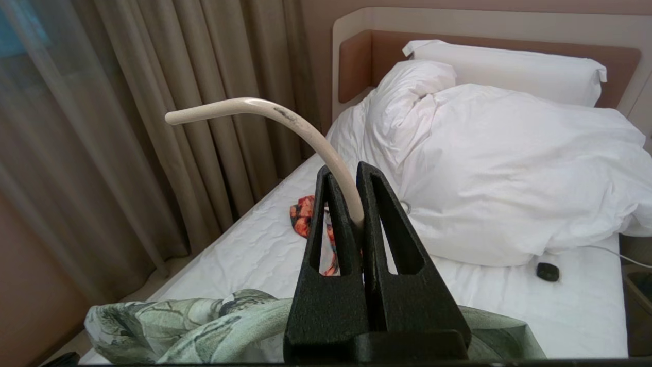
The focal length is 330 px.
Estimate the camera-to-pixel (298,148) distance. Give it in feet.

8 feet

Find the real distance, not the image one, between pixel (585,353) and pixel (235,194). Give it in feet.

6 feet

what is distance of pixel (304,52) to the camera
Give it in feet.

7 feet

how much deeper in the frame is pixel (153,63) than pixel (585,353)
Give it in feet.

2 feet

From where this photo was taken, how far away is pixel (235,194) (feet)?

6 feet

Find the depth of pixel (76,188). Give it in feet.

5 feet

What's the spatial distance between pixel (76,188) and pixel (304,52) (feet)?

5 feet

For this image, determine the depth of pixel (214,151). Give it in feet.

6 feet

